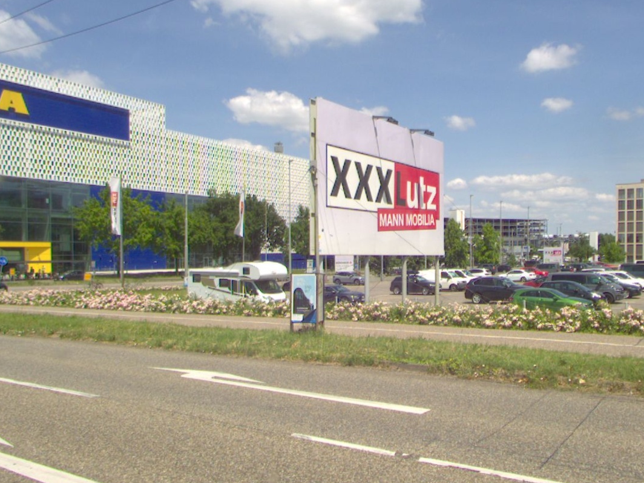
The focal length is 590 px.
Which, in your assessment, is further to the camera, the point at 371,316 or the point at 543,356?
the point at 371,316

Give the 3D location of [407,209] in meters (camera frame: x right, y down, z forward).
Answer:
(3.01, -1.08, 20.62)

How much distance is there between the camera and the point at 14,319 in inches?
642

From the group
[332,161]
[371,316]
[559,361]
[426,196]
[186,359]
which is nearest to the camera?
[559,361]

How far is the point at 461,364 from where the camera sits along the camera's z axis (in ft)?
27.2

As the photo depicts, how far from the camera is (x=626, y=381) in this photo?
7.04m

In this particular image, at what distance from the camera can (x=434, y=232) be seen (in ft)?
73.0

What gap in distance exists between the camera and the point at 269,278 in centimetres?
3576

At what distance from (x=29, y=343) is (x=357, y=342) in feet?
23.9

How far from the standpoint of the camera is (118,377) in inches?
333

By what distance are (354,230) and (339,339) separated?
7.93 metres

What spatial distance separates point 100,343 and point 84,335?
40.1 inches

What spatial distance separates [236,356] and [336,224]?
24.7 ft

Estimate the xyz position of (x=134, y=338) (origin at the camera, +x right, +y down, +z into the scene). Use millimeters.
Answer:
(-3874, 1922, 12532)

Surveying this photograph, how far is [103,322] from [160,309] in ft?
17.3

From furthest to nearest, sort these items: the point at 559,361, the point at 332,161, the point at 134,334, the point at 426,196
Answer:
the point at 426,196 → the point at 332,161 → the point at 134,334 → the point at 559,361

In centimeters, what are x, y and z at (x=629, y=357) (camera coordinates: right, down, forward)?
(440, 159, 816)

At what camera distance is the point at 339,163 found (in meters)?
17.4

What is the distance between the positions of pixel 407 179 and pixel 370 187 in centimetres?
247

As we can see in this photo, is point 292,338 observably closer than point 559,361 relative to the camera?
No

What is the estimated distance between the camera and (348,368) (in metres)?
9.07

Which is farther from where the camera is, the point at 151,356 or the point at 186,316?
the point at 186,316

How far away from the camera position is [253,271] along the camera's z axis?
34468 mm
